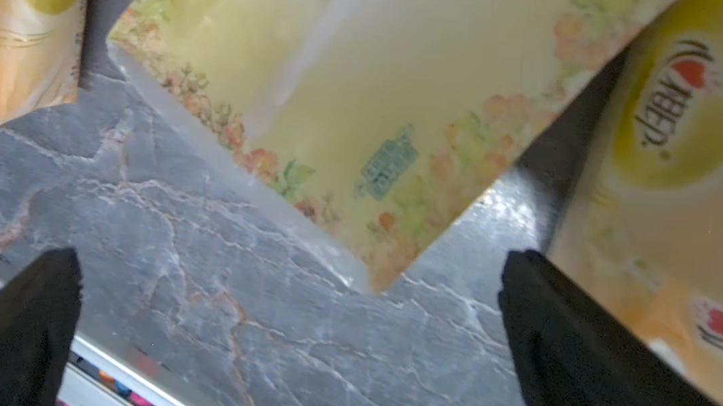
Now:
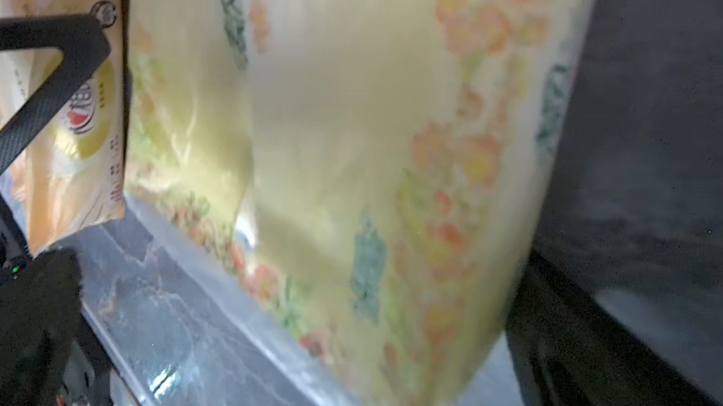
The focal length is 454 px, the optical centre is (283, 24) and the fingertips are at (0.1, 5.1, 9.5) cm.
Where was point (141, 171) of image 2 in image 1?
[139, 28]
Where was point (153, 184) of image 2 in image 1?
[146, 44]
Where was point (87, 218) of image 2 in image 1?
[44, 96]
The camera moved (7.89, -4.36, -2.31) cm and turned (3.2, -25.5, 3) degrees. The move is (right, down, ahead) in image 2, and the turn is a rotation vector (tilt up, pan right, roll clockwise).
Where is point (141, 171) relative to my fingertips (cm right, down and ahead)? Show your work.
Same point in image 1: (139, 28)
Lens distortion: small
Corrected for the turn = (139, 28) rotated by (-3.2, 25.5, -3) degrees = (347, 55)
Disparity in x = 347 − 141 = 206 px
Pixels from centre = 347 − 283 = 64 px
Depth = (focal length × move right − pixels from centre × move ahead) / disparity = (454 × 7.89 − 64 × (-2.31)) / 206 = (3582.06 − (-147.84)) / 206 = 3729.9 / 206 = 18.1 cm
Right of the camera ≈ -5.7 cm
Down from the camera ≈ 5.5 cm
From the fingertips = (right, down, depth) − fingertips = (-5.7, 5.5, 18.1) − (0.1, 5.1, 9.5) = (-5.8, 0.4, 8.6) cm
If I closed now, would that point be between the fingertips? no
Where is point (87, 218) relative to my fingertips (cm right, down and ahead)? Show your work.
Same point in image 1: (44, 96)
Lens distortion: small
Corrected for the turn = (44, 96) rotated by (-3.2, 25.5, -3) degrees = (268, 119)
Disparity in x = 268 − 87 = 181 px
Pixels from centre = 268 − 283 = -15 px
Depth = (focal length × move right − pixels from centre × move ahead) / disparity = (454 × 7.89 − (-15) × (-2.31)) / 181 = (3582.06 − 34.65) / 181 = 3547.41 / 181 = 19.6 cm
Right of the camera ≈ -8.5 cm
Down from the camera ≈ 7.8 cm
From the fingertips = (right, down, depth) − fingertips = (-8.5, 7.8, 19.6) − (0.1, 5.1, 9.5) = (-8.6, 2.7, 10.1) cm
If I closed now, would that point be between the fingertips? no
